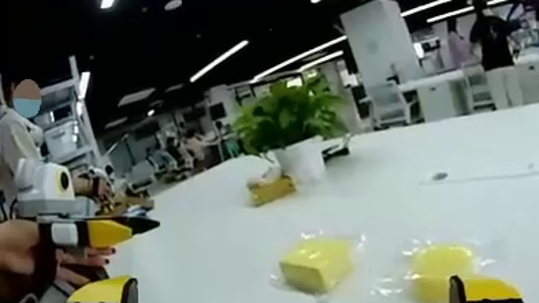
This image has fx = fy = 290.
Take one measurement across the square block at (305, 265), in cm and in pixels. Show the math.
Physical span ≈ 10.5 cm
Edges: (279, 265), (352, 265)
Span in the image = 352 - 279 = 73 px
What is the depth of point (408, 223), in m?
0.458
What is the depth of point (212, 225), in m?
0.790
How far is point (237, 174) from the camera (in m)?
1.474
